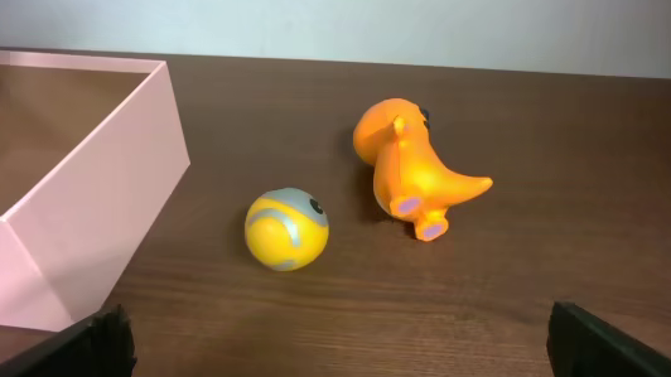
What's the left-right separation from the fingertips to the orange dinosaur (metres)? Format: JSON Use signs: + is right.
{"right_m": 0.065}
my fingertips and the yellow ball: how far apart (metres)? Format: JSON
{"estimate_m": 0.185}
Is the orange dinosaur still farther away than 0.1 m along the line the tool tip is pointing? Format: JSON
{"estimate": true}
